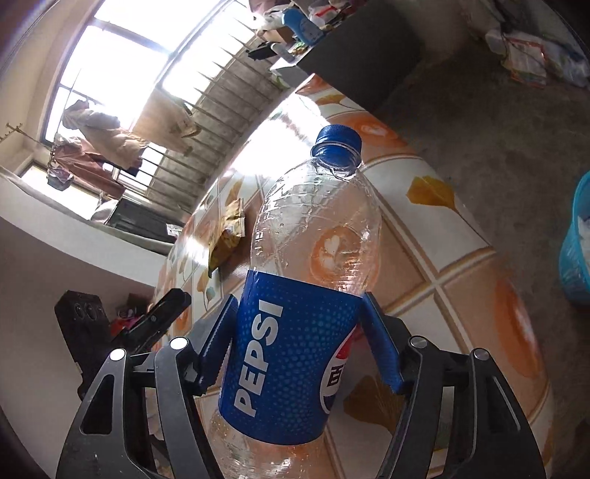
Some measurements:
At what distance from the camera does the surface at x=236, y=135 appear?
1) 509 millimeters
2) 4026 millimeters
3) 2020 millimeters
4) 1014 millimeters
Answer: 3
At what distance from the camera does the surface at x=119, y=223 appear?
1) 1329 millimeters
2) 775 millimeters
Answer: 1
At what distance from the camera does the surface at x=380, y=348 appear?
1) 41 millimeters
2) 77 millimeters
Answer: 2
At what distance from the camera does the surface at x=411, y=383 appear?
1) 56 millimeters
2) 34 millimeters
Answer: 1
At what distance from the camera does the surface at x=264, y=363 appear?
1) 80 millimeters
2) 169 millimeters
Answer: 1
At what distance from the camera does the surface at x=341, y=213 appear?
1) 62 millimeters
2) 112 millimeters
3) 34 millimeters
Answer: 2
